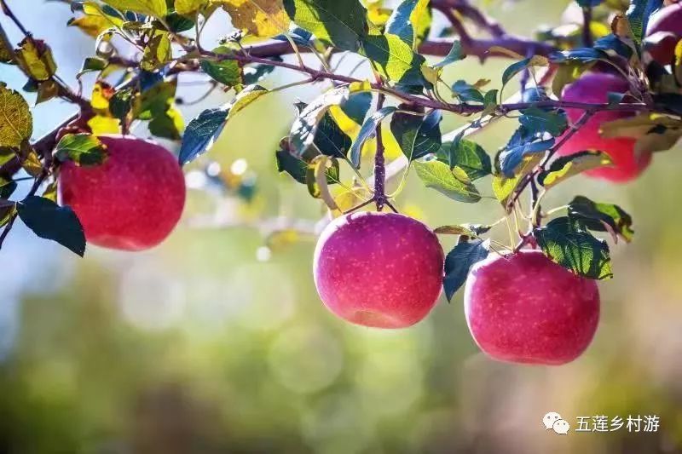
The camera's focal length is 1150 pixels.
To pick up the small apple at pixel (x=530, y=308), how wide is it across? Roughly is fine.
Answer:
8cm
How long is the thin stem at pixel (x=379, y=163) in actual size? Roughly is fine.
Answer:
7cm
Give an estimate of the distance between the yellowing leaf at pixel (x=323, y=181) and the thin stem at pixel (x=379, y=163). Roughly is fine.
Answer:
4cm
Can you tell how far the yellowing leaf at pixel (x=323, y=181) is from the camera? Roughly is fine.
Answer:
62cm
